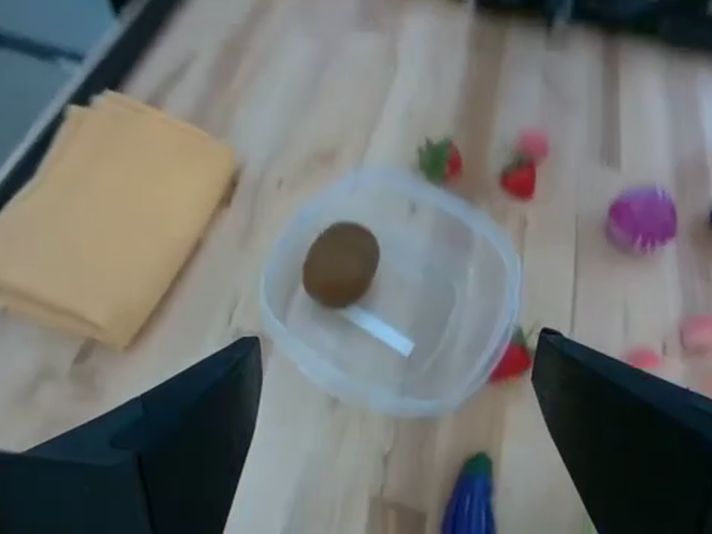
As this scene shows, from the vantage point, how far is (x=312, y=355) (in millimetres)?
352

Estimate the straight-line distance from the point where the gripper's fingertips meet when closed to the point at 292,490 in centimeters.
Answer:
24.0

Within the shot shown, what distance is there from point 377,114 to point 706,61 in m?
0.42

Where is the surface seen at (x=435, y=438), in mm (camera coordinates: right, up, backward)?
(55, -120, -334)

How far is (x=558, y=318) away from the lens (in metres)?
0.39

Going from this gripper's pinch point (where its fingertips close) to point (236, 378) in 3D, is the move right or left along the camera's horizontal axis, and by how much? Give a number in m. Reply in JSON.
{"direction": "left", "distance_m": 0.031}

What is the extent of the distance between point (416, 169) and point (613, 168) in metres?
0.20

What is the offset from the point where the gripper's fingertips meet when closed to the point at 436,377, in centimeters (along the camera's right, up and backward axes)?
(5.0, -6.0, -24.1)

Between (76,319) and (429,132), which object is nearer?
(76,319)

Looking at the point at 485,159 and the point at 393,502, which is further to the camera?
the point at 485,159

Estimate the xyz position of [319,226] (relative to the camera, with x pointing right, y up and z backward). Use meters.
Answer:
(-0.029, 0.032, -0.377)

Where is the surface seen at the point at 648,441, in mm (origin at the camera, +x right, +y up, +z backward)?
(43, -26, -70)

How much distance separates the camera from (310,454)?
1.051 feet

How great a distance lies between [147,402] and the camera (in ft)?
0.24

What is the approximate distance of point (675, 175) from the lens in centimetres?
47.7

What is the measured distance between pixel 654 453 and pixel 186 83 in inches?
19.49

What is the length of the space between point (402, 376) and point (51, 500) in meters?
0.32

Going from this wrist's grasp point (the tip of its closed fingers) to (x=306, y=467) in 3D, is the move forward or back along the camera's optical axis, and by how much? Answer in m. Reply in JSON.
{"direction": "forward", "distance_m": 0.207}

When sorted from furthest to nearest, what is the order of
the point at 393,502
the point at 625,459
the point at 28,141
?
the point at 28,141 → the point at 393,502 → the point at 625,459

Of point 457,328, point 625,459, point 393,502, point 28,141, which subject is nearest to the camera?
point 625,459

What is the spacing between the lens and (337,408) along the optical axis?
0.34m

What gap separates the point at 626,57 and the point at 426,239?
36.9 cm

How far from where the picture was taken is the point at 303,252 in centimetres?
36.7

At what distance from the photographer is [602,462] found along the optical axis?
81 mm

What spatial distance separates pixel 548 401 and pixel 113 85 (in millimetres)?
482

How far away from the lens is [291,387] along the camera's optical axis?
0.34 m

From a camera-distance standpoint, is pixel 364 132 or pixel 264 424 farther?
pixel 364 132
